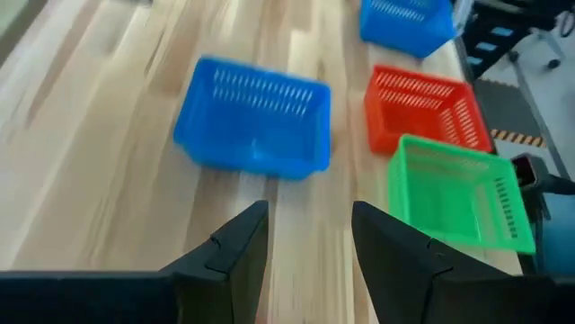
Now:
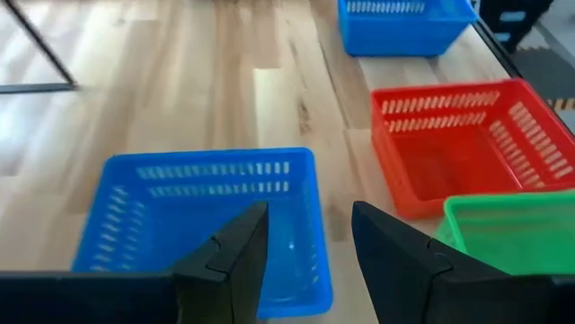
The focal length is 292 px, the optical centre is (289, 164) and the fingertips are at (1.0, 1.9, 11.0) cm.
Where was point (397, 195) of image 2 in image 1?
[372, 137]
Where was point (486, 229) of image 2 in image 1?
[422, 168]
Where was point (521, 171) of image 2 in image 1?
[452, 142]
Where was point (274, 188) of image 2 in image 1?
[296, 109]
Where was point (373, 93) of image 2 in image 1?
[373, 66]
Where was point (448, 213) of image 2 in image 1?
[401, 146]
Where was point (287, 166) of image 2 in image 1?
[310, 94]
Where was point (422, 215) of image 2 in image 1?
[385, 149]
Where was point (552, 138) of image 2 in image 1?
[475, 127]
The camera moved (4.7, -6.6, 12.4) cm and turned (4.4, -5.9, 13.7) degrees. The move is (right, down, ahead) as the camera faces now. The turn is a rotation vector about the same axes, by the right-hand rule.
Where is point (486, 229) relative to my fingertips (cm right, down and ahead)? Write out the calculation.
Match in image 1: (422, 168)
Lens distortion: small
Without the rotation = (422, 168) rotated by (-4.4, 5.9, -13.7) degrees = (460, 154)
Shift in y = 154 - 229 = -75 px
Pixels from centre = 154 - 164 = -10 px
Depth = (focal length * move down - pixels from centre * move ahead) / shift = (292 * (-6.6) - (-10) * 12.4) / (-75) = (-1927.2 - (-124)) / (-75) = -1803.2 / (-75) = 24.0 cm
Right of the camera: about 16.4 cm
Down from the camera: about 5.4 cm
From the fingertips = (right, down, depth) - fingertips = (16.4, 5.4, 24.0) - (1.0, 1.9, 11.0) = (15.4, 3.5, 13.0) cm
Would the fingertips close on that exact spot? no
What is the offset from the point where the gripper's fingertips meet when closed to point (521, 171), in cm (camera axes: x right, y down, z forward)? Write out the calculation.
Match in image 1: (452, 142)
Lens distortion: small
Without the rotation = (452, 142) rotated by (-4.4, 5.9, -13.7) degrees = (484, 120)
Shift in y = 120 - 171 = -51 px
Pixels from centre = 120 - 164 = -44 px
Depth = (focal length * move down - pixels from centre * move ahead) / shift = (292 * (-6.6) - (-44) * 12.4) / (-51) = (-1927.2 - (-545.6)) / (-51) = -1381.6 / (-51) = 27.1 cm
Right of the camera: about 21.9 cm
Down from the camera: about 0.6 cm
From the fingertips = (right, down, depth) - fingertips = (21.9, 0.6, 27.1) - (1.0, 1.9, 11.0) = (20.9, -1.3, 16.1) cm
Would the fingertips close on that exact spot? no
